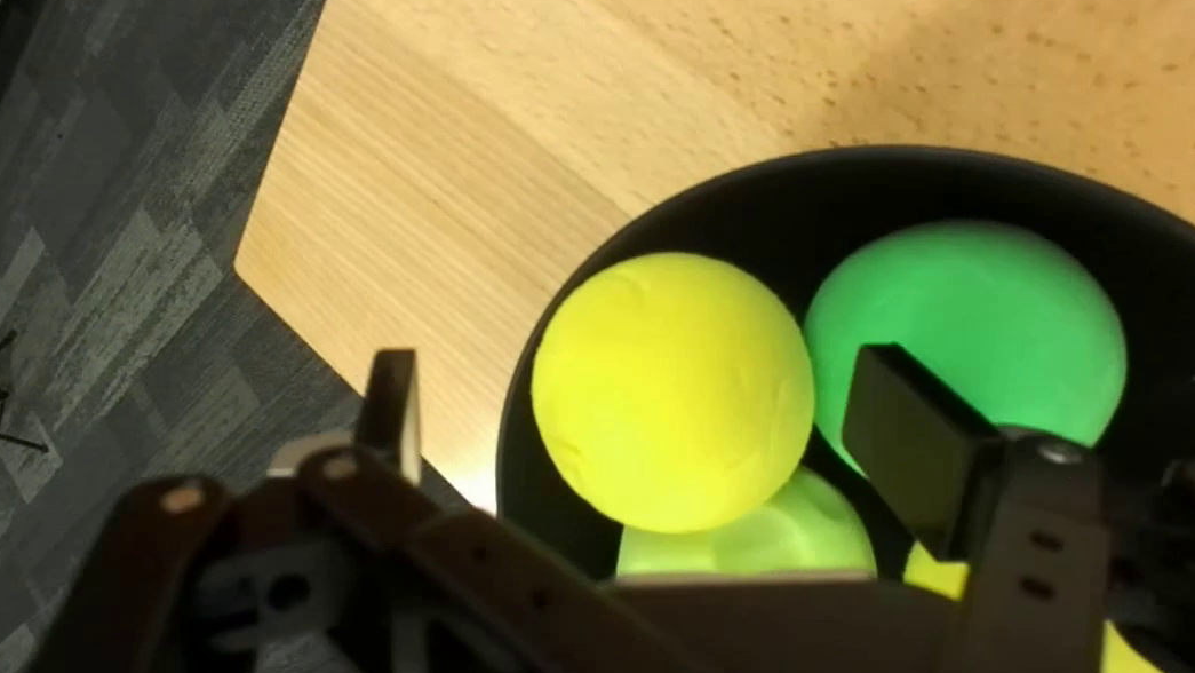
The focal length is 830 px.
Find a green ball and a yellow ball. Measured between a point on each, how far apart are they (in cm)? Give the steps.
Green ball: at (964, 291), depth ≈ 15.4 cm
Yellow ball: at (669, 382), depth ≈ 16.2 cm
Offset in the image plane ≈ 5.6 cm
Depth offset = 16.2 − 15.4 = 0.8 cm
Total distance = √(offset in the image plane² + depth offset²) = √(5.6² + 0.8²) = 5.7 cm
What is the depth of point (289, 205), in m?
0.315
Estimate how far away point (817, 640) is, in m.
0.088
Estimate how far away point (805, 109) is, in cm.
21.0
